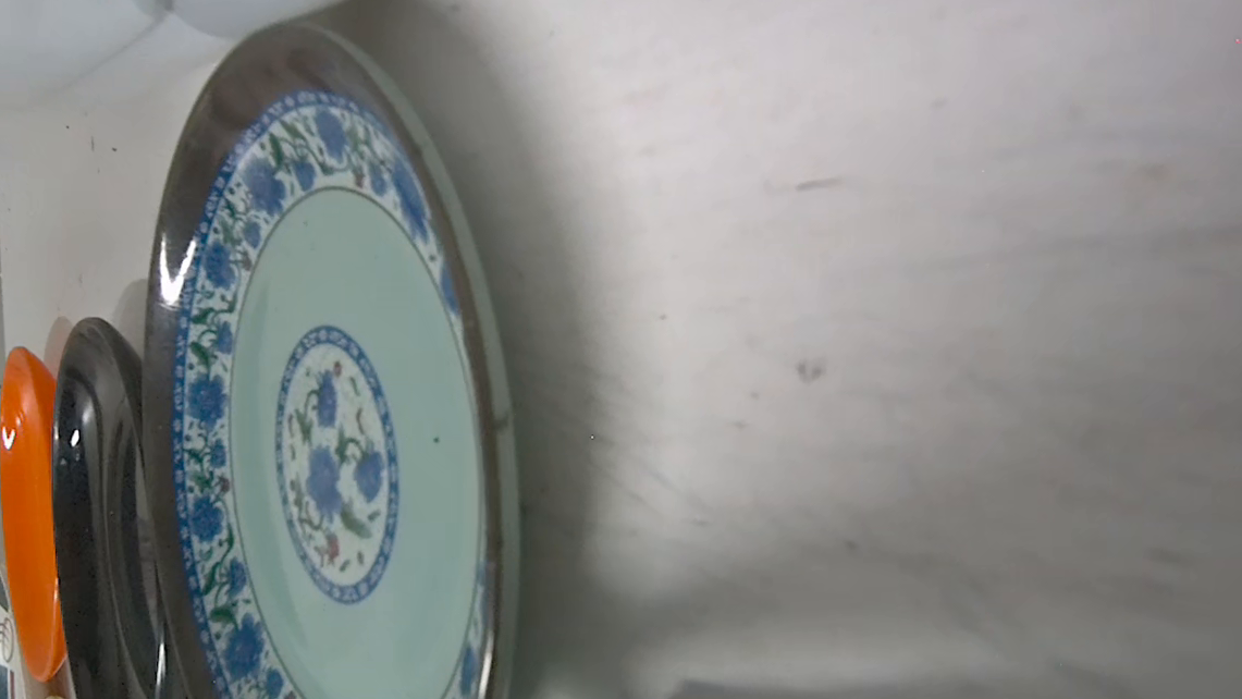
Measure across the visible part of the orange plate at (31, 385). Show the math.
True span ≈ 15.2 cm
Edge pixels: (23, 348), (37, 680)
Span in pixels = √((37 − 23)² + (680 − 348)²) = 332 px
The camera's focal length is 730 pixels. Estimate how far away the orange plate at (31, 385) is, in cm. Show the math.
Distance = focal length × true span ÷ span in pixels = 730 × 15.2 ÷ 332 = 33.4 cm
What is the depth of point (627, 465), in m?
0.099
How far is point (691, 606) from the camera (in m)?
0.094
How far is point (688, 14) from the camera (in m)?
0.084
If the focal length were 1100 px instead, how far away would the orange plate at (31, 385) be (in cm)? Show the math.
Distance = focal length × true span ÷ span in pixels = 1100 × 15.2 ÷ 332 = 50.4 cm
